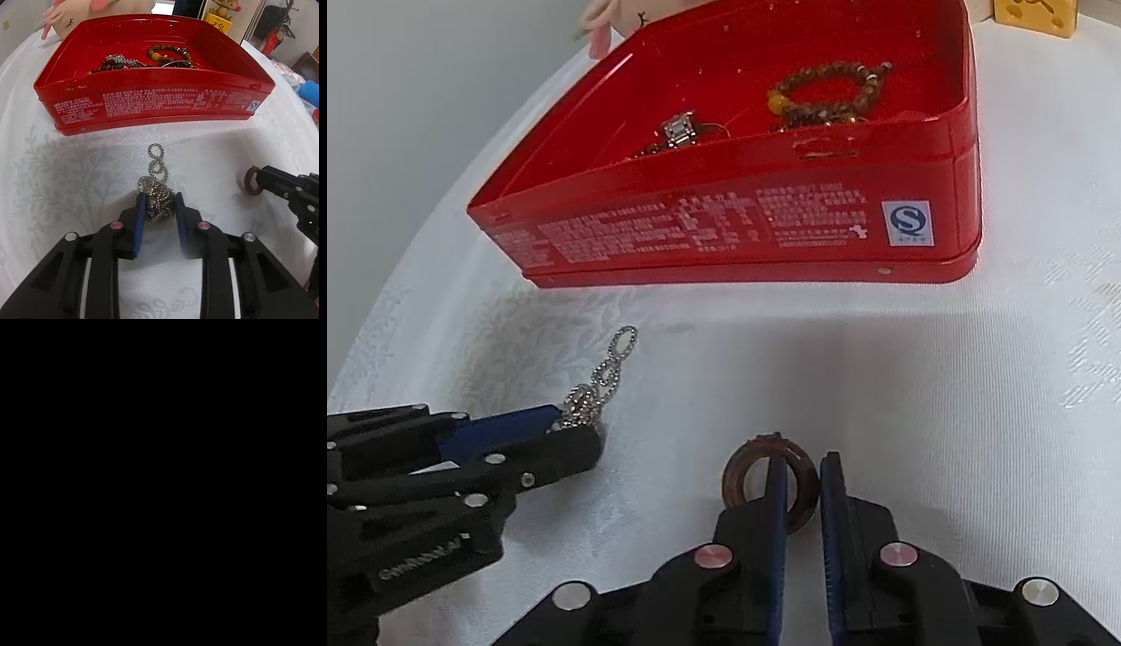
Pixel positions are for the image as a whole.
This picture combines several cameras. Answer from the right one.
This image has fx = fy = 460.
In this photo, of the tin at (x=728, y=228) and pixel (x=675, y=320), the one closer to the camera is the tin at (x=728, y=228).
Of pixel (x=515, y=277) and pixel (x=843, y=223), the more distant from the viewpoint is pixel (x=515, y=277).
Comparing pixel (x=1004, y=340) with pixel (x=952, y=587), the nearer to the camera is pixel (x=952, y=587).
Taking depth into account, the tin at (x=728, y=228) and pixel (x=460, y=306) are 251 millimetres apart.
